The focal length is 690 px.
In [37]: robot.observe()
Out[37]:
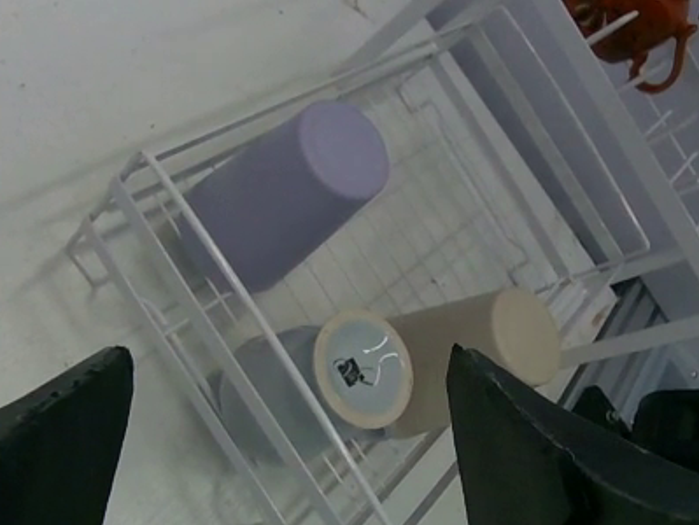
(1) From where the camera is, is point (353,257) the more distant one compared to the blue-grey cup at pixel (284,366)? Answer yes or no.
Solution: Yes.
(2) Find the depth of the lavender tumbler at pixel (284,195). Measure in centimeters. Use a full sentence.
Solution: From where the picture was taken, the lavender tumbler at pixel (284,195) is about 37.0 cm away.
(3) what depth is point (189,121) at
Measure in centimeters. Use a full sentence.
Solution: Along the camera's viewing axis, point (189,121) is 53.1 cm out.
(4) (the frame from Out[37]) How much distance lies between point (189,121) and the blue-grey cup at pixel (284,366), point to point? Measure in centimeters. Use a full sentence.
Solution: The 3D distance between point (189,121) and the blue-grey cup at pixel (284,366) comes to 26.6 cm.
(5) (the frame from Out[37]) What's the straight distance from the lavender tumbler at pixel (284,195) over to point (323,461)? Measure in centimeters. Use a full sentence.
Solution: The distance from the lavender tumbler at pixel (284,195) to point (323,461) is 22.2 cm.
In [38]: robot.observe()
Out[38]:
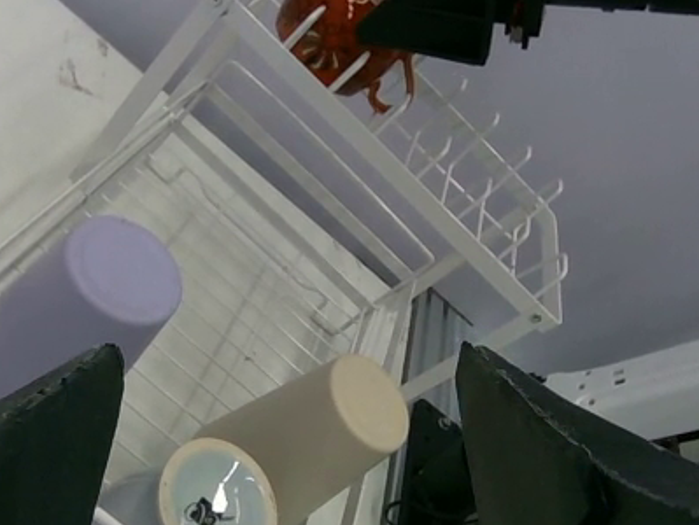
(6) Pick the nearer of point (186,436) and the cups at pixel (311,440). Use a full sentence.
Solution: Of point (186,436) and the cups at pixel (311,440), the lower depth value goes to the cups at pixel (311,440).
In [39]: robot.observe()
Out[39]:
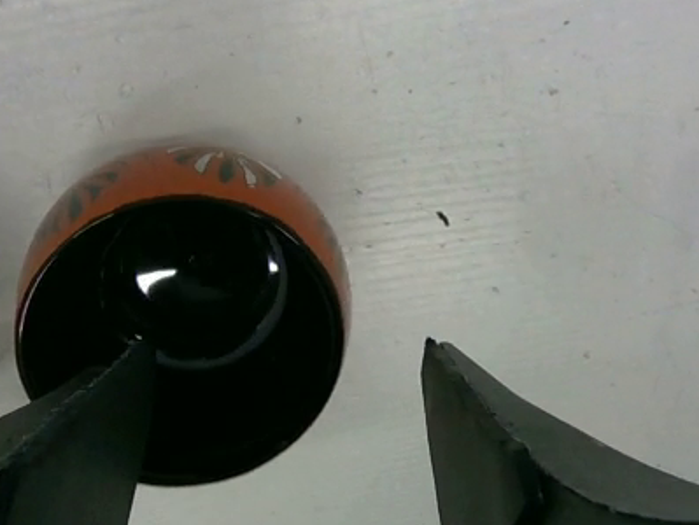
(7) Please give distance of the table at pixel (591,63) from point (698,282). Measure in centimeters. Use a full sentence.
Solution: In the real scene, the table at pixel (591,63) and point (698,282) are separated by 8.7 cm, point to point.
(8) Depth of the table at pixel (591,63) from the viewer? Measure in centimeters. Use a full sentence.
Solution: The camera is separated from the table at pixel (591,63) by 20.4 cm.
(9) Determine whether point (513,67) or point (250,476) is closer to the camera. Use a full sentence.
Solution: Of point (513,67) and point (250,476), nearest the camera position is point (513,67).
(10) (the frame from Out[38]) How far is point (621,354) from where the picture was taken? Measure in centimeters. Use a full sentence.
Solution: The estimated depth of point (621,354) from the camera is 88.4 cm.
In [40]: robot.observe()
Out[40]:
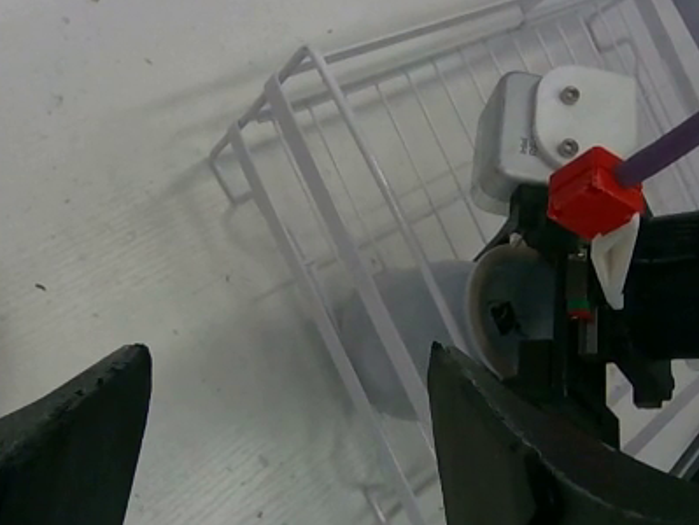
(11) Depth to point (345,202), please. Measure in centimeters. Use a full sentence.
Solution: In camera coordinates, point (345,202) has a depth of 45.0 cm.
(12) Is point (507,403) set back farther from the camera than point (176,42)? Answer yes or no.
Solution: No.
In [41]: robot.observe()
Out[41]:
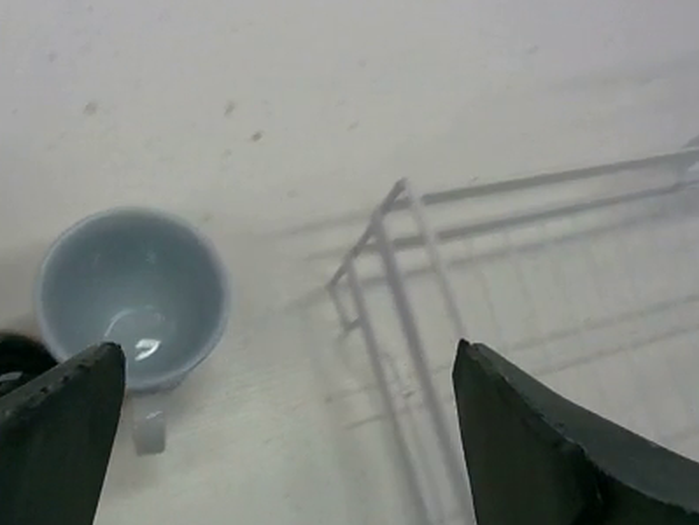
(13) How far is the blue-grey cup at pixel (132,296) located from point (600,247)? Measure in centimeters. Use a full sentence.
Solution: The distance from the blue-grey cup at pixel (132,296) to point (600,247) is 33.3 cm.
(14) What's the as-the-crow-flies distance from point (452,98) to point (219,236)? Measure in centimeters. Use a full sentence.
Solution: Point (219,236) lies at a distance from point (452,98) of about 21.2 cm.
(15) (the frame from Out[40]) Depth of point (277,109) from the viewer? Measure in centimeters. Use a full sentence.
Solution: The range from the camera to point (277,109) is 33.2 cm.
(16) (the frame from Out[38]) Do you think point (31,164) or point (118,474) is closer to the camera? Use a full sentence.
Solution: In the comparison between point (31,164) and point (118,474), the closer to the camera is point (118,474).
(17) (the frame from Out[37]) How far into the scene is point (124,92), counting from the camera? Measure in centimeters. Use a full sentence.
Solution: Along the camera's viewing axis, point (124,92) is 50.4 cm out.
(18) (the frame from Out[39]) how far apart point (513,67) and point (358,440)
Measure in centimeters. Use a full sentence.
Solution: Point (358,440) lies at a distance from point (513,67) of about 13.1 cm.
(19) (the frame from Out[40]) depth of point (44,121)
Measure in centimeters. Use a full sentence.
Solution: Measured from the camera, point (44,121) is 36.5 cm away.
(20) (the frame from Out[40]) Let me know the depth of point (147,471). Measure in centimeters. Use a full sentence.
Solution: Point (147,471) appears at a camera distance of 35.1 cm.
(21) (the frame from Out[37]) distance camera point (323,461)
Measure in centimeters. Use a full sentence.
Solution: The camera is separated from point (323,461) by 49.6 cm.
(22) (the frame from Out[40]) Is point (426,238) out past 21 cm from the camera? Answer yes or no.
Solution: Yes.
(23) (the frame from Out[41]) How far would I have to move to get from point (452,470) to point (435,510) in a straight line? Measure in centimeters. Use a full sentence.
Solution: The direct distance between point (452,470) and point (435,510) works out to 2.5 cm.
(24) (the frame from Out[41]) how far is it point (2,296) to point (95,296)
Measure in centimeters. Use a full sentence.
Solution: distance from point (2,296) to point (95,296) is roughly 8.9 cm
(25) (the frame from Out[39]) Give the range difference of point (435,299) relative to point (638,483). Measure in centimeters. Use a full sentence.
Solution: The front-to-back separation from point (638,483) back to point (435,299) is 14.3 cm.
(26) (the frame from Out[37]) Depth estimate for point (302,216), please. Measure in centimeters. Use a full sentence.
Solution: Along the camera's viewing axis, point (302,216) is 37.6 cm out.
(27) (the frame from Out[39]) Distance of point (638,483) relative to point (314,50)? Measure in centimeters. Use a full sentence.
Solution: Between point (314,50) and point (638,483), the distance is 14.6 cm.
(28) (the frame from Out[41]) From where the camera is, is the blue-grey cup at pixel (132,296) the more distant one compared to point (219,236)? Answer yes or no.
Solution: No.
